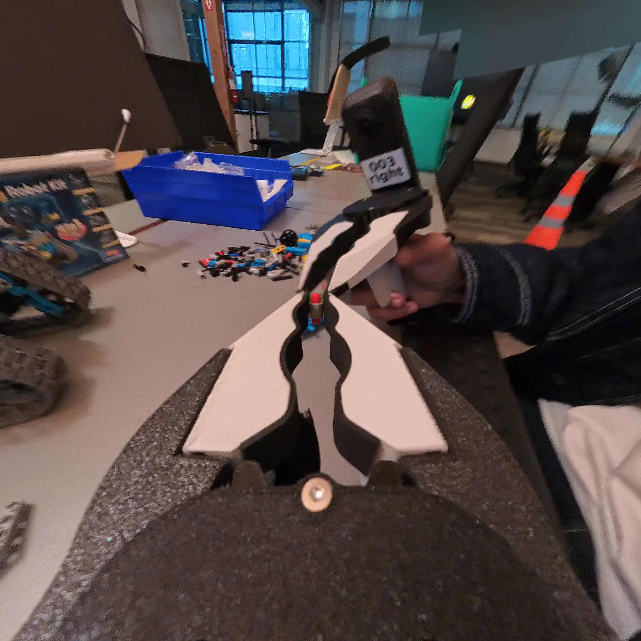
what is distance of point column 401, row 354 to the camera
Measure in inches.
About 3.6 inches.
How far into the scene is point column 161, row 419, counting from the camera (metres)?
About 0.070 metres.
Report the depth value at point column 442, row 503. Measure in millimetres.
About 50 millimetres.
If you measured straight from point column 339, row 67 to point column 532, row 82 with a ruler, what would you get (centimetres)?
About 591.9 centimetres.
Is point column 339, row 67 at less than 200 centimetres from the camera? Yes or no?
Yes.
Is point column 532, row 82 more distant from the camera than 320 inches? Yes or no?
No.
